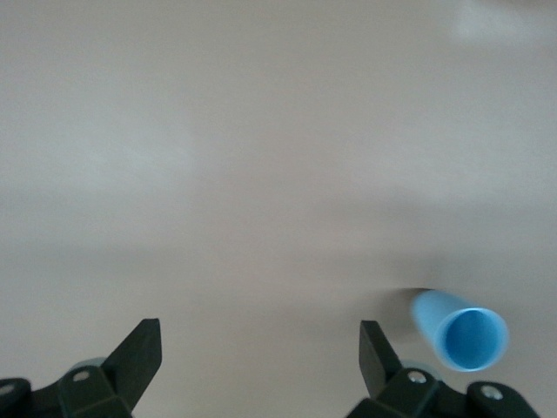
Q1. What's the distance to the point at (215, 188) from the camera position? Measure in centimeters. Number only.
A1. 46.0

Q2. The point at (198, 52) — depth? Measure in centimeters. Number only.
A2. 44.3

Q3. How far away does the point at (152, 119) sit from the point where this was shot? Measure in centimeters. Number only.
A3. 45.0

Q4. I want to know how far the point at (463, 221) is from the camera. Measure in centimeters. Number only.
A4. 46.9

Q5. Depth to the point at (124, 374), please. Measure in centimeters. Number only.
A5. 11.9

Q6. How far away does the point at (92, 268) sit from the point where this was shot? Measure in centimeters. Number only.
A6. 46.7

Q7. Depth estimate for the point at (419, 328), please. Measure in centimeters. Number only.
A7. 48.3

